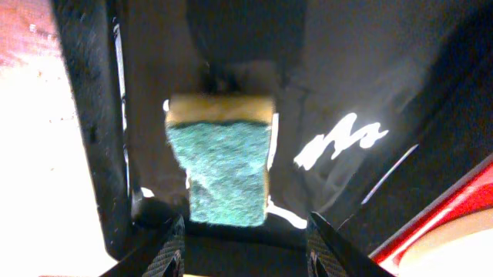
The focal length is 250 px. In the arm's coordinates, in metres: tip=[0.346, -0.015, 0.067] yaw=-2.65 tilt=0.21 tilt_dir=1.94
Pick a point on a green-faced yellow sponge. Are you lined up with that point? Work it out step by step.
Green-faced yellow sponge: pixel (227, 173)
Spot straight below the gripper: (248, 144)
Offset right in the image ≈ -0.013 m
Offset up in the image ≈ -0.022 m
Image right, in the arm's axes = (cos(yaw), sin(yaw)) = (cos(-2.65), sin(-2.65)) = (-0.882, -0.472)
Image up, in the arm's axes = (-sin(yaw), cos(yaw)) = (0.472, -0.882)
Move = offset right · image right + offset up · image up = -0.013 · (-0.882, -0.472) + (-0.022) · (0.472, -0.882) = (0.001, 0.026) m
Goal = tip + move = (0.346, -0.015) + (0.001, 0.026) = (0.347, 0.011) m
Length of the move = √(0.001² + 0.026²) = 0.026 m
Lined up (within 0.02 m)? 0.026 ≥ 0.02, so no
